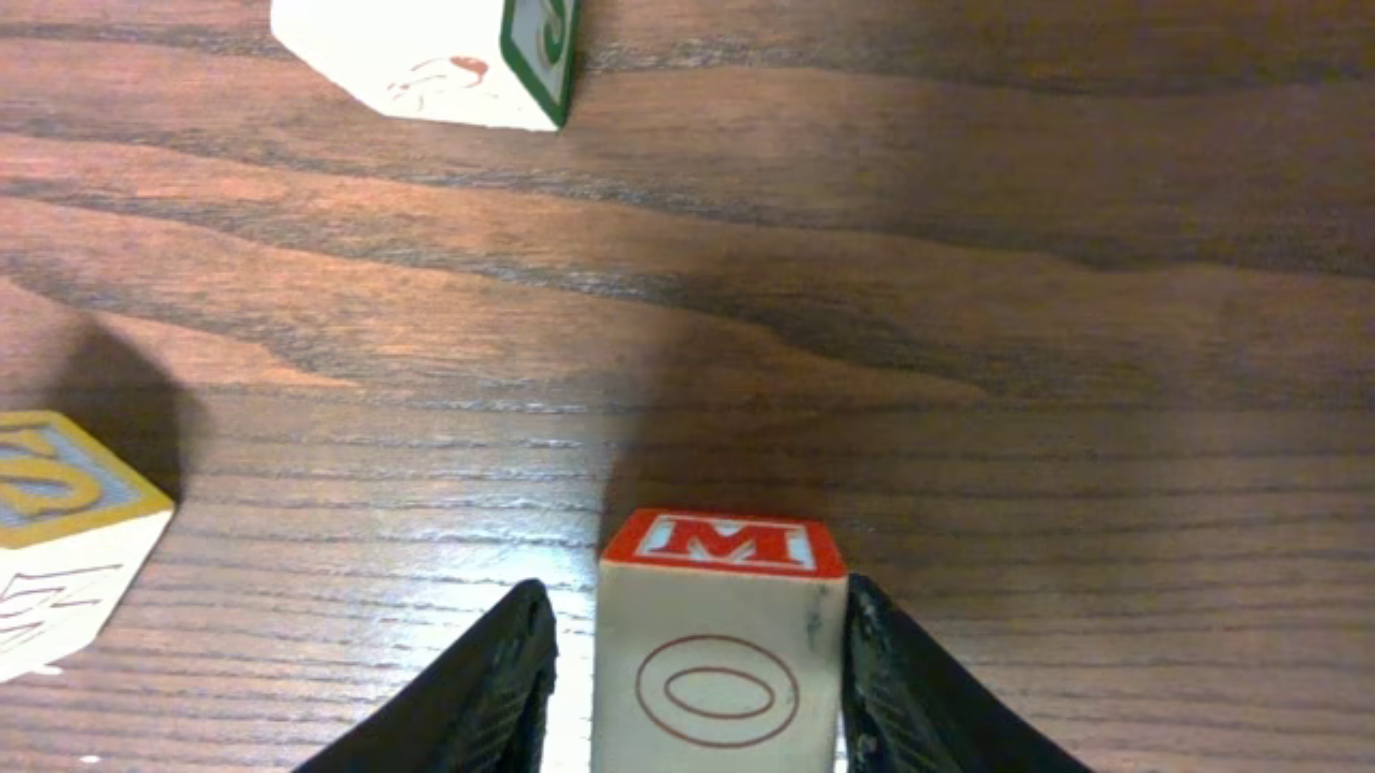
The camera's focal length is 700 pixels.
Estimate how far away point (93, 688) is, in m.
0.125
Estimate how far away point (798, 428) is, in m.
0.112
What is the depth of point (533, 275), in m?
0.115
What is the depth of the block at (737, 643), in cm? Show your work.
Real size ≈ 3.0 cm
Endpoints: (595, 640), (840, 646)
Size in pixels = √((840 - 595)² + (646 - 640)²) = 245 px
Distance = focal length × real size / size in pixels = 700 × 3.0 / 245 = 8.6 cm
